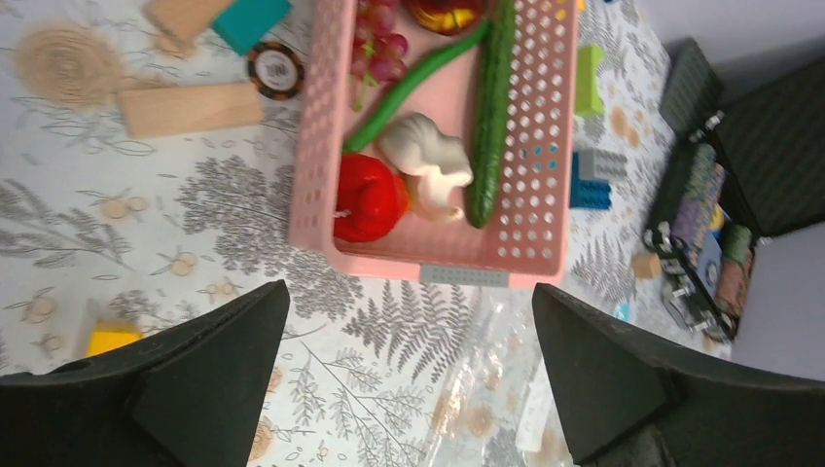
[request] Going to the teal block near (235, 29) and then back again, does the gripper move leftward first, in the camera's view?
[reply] yes
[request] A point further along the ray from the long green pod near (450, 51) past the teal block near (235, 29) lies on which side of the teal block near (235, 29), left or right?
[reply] left
